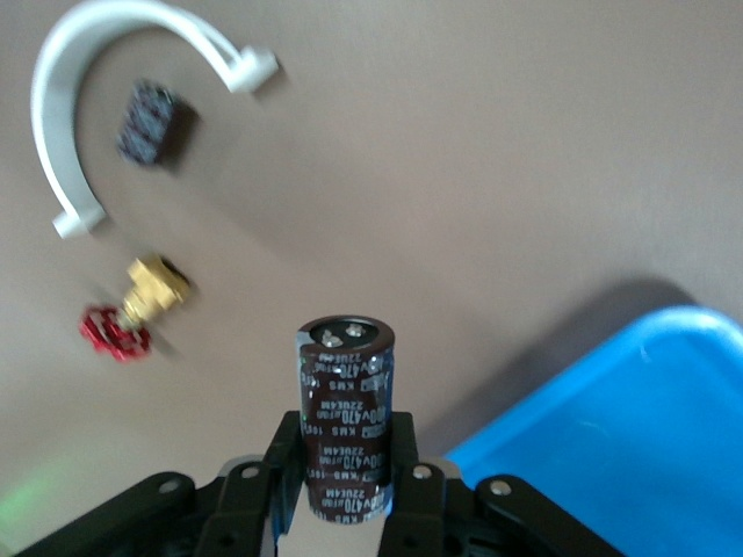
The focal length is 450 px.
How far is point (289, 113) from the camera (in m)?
0.280
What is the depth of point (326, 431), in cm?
13.1
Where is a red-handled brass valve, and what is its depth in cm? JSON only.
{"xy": [130, 310], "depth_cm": 31.9}
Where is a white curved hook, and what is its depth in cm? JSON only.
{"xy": [71, 116], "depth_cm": 31.2}
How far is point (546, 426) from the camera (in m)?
0.307
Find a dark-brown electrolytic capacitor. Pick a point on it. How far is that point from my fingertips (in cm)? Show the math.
Where the fingertips would meet: pixel (347, 453), depth ~ 16.4 cm
Dark-brown electrolytic capacitor: pixel (345, 406), depth ~ 12.8 cm
Ahead = object depth - fingertip depth = 12.8 - 16.4 = -3.6 cm
Right of the fingertips ~ 0.2 cm
Down from the fingertips ~ -2.7 cm
Straight-line distance = sqrt(ahead**2 + right**2 + down**2) = sqrt((-3.6)**2 + 0.2**2 + (-2.7)**2) = 4.5 cm
